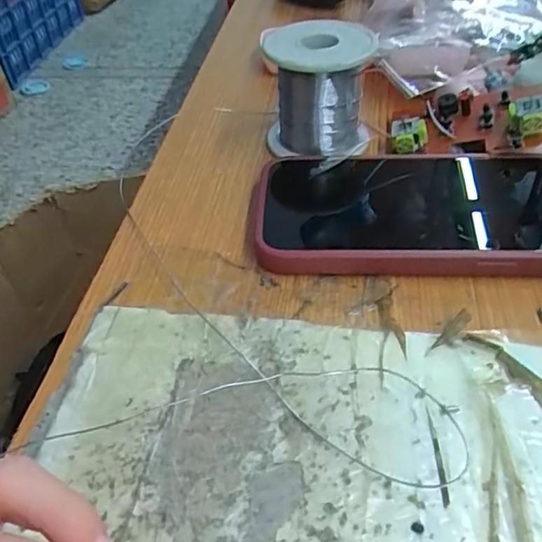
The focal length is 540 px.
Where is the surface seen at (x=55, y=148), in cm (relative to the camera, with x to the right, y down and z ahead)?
(-70.3, -40.1, 175.4)

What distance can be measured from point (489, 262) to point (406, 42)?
17.4 centimetres

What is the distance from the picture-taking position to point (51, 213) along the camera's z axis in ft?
2.471

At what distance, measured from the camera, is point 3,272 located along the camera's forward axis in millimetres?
717

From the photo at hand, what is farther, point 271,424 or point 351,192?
point 351,192

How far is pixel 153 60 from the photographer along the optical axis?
219.4 cm

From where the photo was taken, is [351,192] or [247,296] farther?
[351,192]

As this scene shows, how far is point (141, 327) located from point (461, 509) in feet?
0.473

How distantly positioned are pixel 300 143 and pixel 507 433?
0.201 meters

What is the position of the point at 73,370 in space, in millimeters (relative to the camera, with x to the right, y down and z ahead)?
(-82, 41, 223)

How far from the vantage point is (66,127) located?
6.114 feet

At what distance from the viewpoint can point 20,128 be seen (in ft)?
6.017

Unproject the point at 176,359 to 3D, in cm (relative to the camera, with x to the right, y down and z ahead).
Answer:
(-3.9, 3.7, 22.4)

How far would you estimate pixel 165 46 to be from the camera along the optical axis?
231.4cm

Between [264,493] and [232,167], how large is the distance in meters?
0.204

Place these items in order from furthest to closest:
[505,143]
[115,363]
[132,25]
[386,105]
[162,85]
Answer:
[132,25] → [162,85] → [386,105] → [505,143] → [115,363]

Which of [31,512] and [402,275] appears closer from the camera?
[31,512]

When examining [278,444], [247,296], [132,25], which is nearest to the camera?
[278,444]

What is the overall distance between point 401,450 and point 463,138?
0.648ft

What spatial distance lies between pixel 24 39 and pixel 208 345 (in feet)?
7.536

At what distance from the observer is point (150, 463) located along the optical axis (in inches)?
7.59

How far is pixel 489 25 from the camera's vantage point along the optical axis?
35.1cm

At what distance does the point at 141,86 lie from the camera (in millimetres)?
2066
